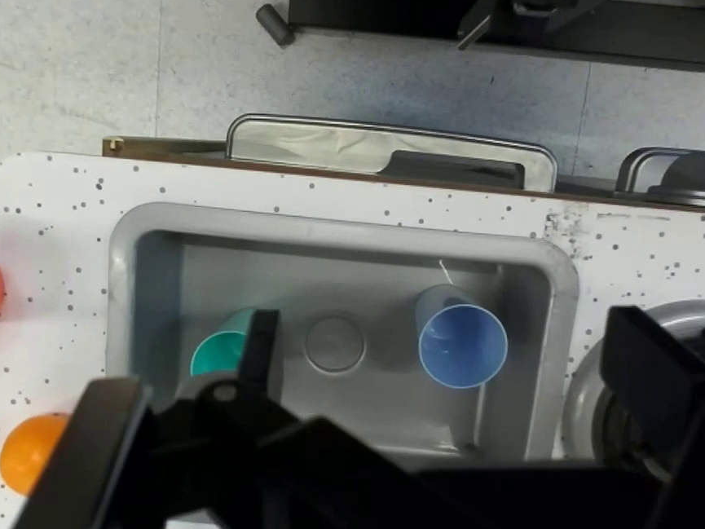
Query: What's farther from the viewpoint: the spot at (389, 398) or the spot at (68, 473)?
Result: The spot at (389, 398).
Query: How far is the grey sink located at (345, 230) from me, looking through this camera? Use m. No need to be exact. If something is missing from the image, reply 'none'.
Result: ~0.32 m.
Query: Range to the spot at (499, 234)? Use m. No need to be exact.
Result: ~0.32 m.
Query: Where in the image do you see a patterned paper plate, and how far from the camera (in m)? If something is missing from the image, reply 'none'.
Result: none
